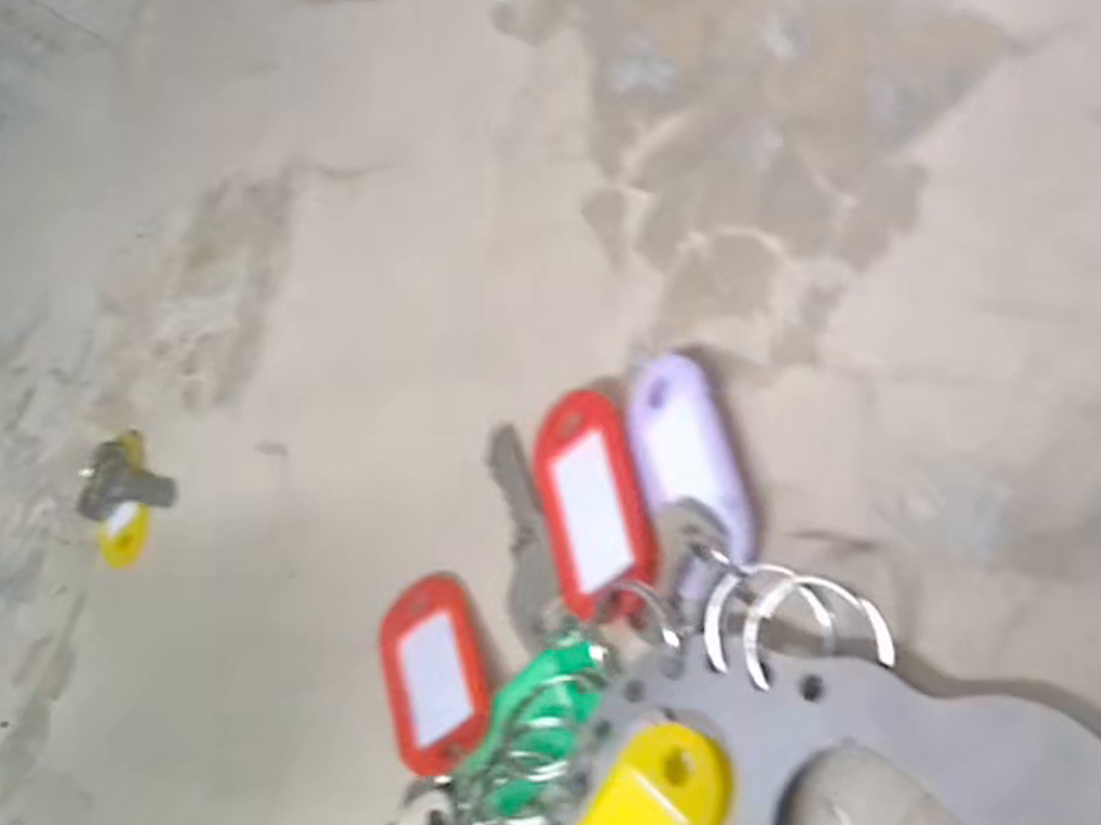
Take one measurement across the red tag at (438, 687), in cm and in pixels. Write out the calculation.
True span ≈ 4.3 cm
Edges: (417, 581), (454, 766)
Span in the image = √((454 − 417)² + (766 − 581)²) = 189 px
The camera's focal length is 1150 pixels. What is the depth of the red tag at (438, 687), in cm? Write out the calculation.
Distance from the camera = focal length × true span ÷ span in the image = 1150 × 4.3 ÷ 189 = 26.2 cm
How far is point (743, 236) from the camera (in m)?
0.226
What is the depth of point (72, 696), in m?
0.369
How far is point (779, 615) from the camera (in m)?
0.198
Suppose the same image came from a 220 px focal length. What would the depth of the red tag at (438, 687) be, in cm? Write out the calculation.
Distance from the camera = focal length × true span ÷ span in the image = 220 × 4.3 ÷ 189 = 5.0 cm
